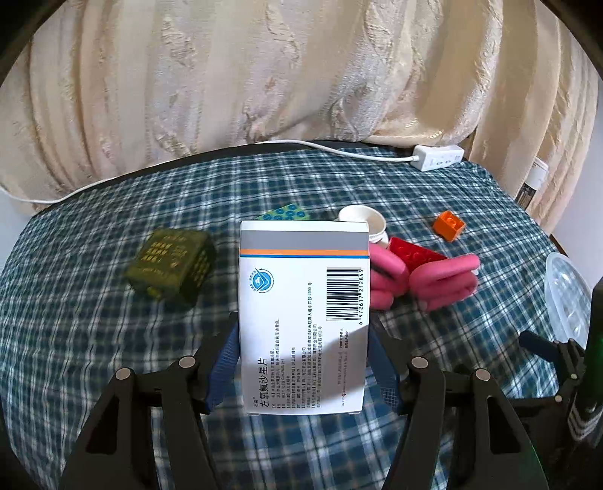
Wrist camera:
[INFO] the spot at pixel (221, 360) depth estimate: 81 millimeters.
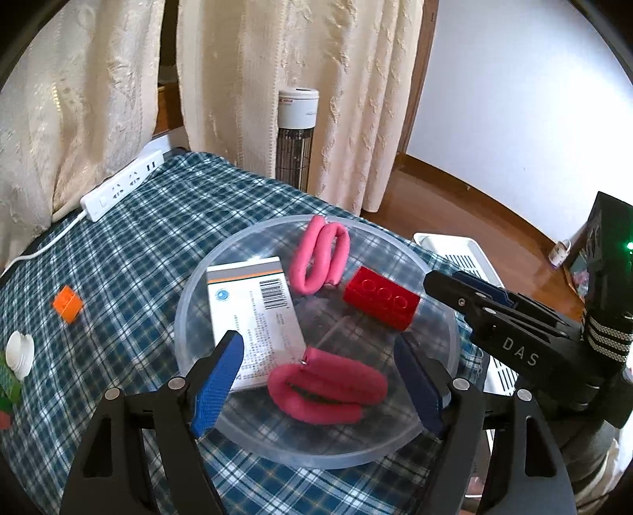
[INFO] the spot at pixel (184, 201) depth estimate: 311 millimeters.
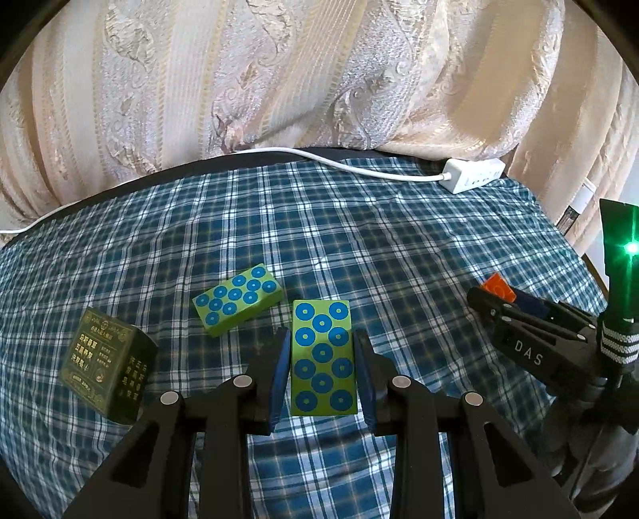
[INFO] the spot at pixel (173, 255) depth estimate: 195 millimeters.
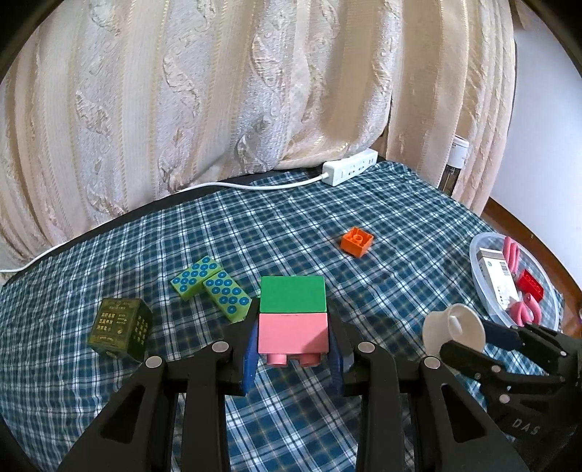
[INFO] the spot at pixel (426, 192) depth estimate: 432 millimeters.
